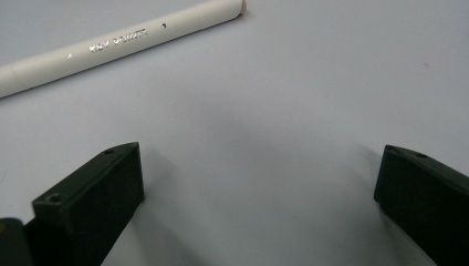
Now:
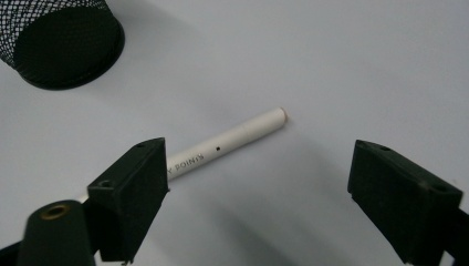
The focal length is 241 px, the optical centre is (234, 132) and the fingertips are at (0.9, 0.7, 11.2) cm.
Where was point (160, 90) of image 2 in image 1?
out of view
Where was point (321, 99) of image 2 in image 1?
out of view
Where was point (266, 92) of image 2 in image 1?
out of view
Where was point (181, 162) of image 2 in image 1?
[122, 35]
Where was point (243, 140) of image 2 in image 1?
[196, 24]
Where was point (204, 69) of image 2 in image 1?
out of view
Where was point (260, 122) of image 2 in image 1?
[214, 4]
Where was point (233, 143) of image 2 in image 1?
[184, 24]
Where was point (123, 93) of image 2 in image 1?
out of view
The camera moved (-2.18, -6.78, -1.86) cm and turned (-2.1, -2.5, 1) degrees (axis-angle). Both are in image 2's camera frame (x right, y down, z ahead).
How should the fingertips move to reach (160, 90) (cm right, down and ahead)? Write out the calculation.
Same point in image 1: out of view, so can't triangulate
Estimated depth ≈ 17.2 cm
Right of the camera = (x - centre x) · depth / focal length = (160 - 234) · 17.2 / 241 = -5.3 cm
Down from the camera = (y - centre y) · depth / focal length = (90 - 132) · 17.2 / 241 = -3.0 cm
Offset = (right, down, depth) - fingertips = (-5.3, -3.0, 17.2) - (0.9, 0.7, 11.2) = (-6.2, -3.7, 6.0) cm
Between the fingers? no
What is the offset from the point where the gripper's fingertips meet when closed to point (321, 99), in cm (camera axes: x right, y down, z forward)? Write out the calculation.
Same point in image 1: out of view, so can't triangulate
Estimated depth ≈ 16.4 cm
Right of the camera = (x - centre x) · depth / focal length = (321 - 234) · 16.4 / 241 = 5.9 cm
Down from the camera = (y - centre y) · depth / focal length = (99 - 132) · 16.4 / 241 = -2.2 cm
Offset = (right, down, depth) - fingertips = (5.9, -2.2, 16.4) - (0.9, 0.7, 11.2) = (5.0, -2.9, 5.2) cm
Between the fingers? no
